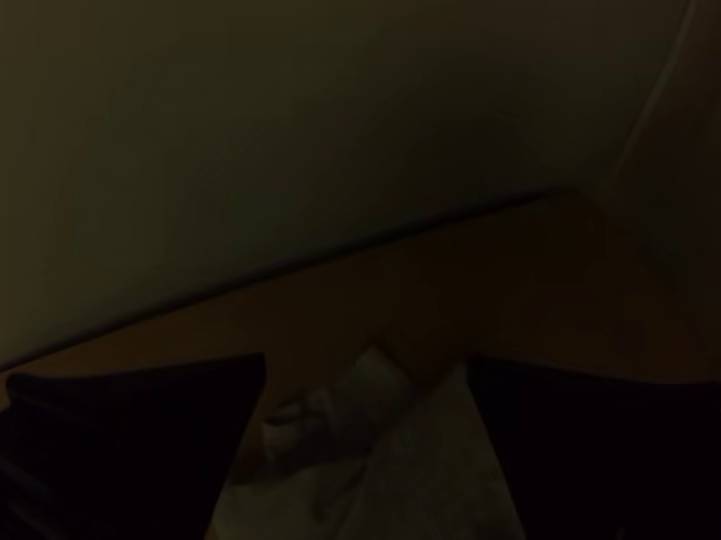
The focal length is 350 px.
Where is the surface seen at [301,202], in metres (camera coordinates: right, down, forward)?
(-0.068, -0.079, 0.396)

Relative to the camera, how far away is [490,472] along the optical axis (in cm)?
28.2

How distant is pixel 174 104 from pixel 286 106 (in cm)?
10.6

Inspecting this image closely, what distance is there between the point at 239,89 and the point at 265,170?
0.097 metres

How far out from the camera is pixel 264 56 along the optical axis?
24.8 centimetres

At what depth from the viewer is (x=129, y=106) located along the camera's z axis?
0.219 m

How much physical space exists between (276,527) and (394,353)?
0.737 ft

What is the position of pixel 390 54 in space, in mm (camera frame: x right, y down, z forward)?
(28, -214, 294)

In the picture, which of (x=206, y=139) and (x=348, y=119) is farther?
(x=348, y=119)

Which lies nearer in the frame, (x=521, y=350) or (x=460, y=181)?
(x=521, y=350)

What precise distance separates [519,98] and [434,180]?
179 mm

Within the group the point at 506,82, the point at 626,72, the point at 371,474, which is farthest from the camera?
the point at 626,72

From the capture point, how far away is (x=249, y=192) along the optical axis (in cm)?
35.1

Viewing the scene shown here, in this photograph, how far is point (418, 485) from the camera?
271 millimetres

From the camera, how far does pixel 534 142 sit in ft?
1.643

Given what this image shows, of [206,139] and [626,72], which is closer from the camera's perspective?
[206,139]

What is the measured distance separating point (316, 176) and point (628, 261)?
567 mm

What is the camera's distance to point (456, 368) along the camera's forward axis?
365mm

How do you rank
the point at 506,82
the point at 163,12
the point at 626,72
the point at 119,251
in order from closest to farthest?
1. the point at 163,12
2. the point at 119,251
3. the point at 506,82
4. the point at 626,72

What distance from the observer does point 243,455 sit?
291 mm

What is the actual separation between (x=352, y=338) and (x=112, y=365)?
302mm

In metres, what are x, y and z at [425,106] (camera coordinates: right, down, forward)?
(0.073, -0.189, 0.363)

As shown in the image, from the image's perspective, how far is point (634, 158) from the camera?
2.179 ft
